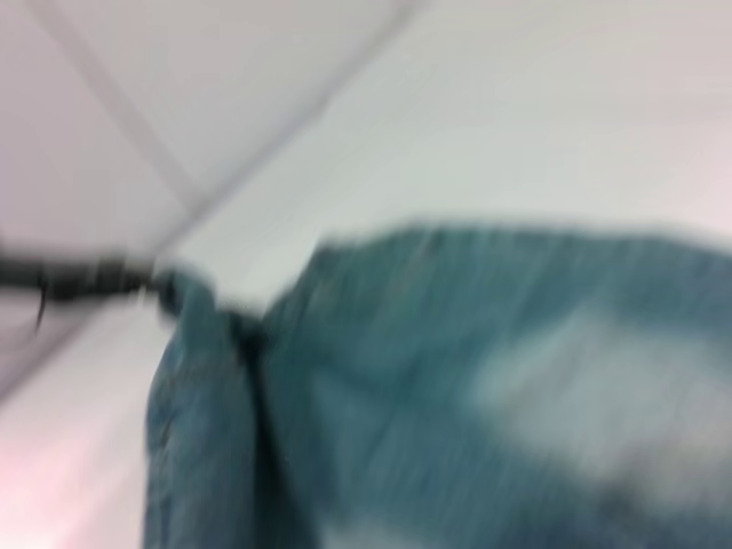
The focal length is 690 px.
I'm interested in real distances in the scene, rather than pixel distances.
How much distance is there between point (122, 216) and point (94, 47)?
7.72 inches

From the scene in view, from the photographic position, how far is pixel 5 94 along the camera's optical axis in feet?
2.495

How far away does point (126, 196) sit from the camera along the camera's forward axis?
2.783 ft

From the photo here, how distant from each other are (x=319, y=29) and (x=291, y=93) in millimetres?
92

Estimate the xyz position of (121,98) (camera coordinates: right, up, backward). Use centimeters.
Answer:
(-29.6, 20.9, -82.3)

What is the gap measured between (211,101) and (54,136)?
189mm

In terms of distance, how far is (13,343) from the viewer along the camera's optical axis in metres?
0.808

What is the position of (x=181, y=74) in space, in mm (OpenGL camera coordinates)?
(-234, 245, -851)

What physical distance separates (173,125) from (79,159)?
11.7 cm

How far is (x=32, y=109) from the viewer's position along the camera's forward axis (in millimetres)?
777

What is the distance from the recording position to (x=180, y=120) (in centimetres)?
86.3

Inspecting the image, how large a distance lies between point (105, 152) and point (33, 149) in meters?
0.076

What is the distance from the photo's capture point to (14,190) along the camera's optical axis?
2.563 feet

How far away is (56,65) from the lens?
2.559 feet

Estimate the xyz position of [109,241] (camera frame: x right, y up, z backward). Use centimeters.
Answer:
(-32.1, 4.2, -84.9)

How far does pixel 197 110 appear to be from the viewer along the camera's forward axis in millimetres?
871

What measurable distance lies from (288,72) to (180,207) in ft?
0.751

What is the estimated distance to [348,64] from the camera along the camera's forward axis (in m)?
0.961
